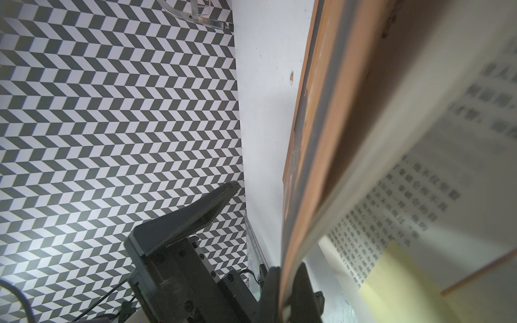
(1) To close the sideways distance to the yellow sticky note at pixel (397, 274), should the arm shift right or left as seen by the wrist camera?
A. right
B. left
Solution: A. right
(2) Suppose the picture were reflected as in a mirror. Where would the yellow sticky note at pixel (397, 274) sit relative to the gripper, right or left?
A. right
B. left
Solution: B. left
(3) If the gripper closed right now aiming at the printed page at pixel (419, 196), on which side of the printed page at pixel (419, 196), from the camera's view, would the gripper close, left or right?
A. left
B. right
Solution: A. left
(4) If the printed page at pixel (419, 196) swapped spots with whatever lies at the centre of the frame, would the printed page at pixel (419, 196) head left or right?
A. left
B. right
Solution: A. left
